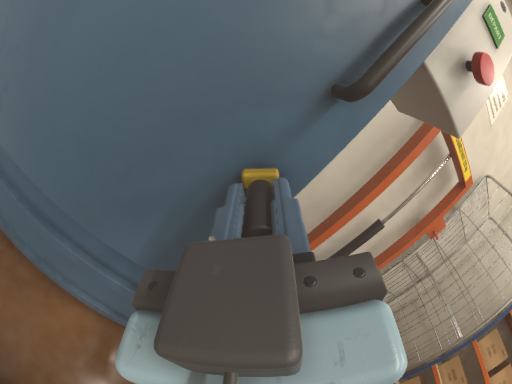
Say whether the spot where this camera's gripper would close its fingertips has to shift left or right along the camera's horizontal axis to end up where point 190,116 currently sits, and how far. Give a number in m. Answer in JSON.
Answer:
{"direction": "left", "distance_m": 0.056}

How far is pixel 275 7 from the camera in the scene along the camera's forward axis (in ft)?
0.343

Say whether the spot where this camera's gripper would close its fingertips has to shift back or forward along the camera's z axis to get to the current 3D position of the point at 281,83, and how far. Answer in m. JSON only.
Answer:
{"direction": "back", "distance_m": 0.022}

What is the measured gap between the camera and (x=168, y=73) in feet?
0.432

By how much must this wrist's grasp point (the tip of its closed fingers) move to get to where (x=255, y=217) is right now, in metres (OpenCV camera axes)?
(-0.004, 0.012, -0.038)

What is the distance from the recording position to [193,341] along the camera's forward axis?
0.032 m

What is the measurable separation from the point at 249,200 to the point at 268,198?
0.013 meters

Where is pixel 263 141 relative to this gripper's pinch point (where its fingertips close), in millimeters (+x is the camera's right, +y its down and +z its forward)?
(3, -44, 3)

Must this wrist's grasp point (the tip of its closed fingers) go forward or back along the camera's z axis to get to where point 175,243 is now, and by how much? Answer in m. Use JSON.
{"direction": "forward", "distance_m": 0.070}

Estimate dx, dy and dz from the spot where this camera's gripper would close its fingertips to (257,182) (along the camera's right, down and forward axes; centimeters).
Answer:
(-0.2, -1.0, -0.2)

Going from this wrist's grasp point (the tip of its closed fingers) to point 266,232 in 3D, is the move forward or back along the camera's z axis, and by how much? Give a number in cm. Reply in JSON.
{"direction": "back", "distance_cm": 4.3}

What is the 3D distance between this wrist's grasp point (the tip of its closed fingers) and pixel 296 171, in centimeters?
4.1

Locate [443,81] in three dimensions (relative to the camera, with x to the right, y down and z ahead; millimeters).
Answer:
(232, -137, 150)

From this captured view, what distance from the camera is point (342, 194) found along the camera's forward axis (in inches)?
38.15

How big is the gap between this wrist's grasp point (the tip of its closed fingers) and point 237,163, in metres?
0.036

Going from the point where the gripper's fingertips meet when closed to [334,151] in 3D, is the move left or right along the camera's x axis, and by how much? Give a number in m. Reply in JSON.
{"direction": "right", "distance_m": 0.063}

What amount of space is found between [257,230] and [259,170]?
0.063 meters

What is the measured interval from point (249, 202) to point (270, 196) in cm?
1.6

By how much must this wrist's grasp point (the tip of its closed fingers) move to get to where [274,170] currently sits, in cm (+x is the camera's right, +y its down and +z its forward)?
(1.1, -2.0, 0.5)

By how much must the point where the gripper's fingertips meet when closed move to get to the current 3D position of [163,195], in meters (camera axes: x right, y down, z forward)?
(-0.096, 0.000, 0.034)
